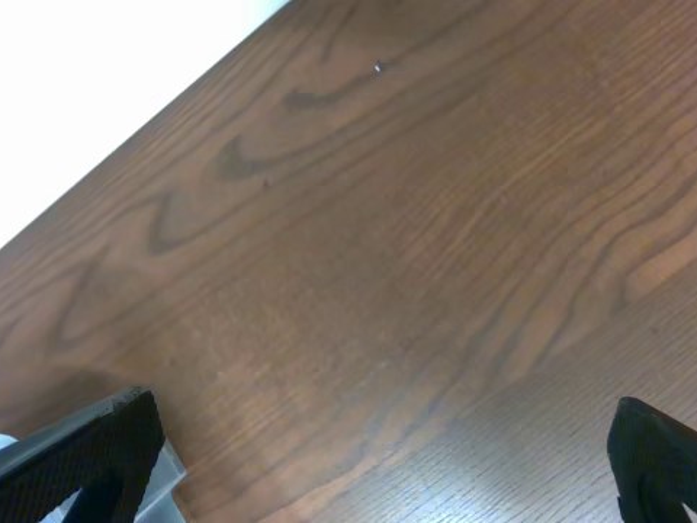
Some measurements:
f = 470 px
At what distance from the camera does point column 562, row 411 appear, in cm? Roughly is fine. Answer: 33 centimetres
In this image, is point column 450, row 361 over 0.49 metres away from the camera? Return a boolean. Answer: False
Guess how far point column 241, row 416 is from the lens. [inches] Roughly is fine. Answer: 15 inches
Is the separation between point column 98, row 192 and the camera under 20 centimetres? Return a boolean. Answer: False
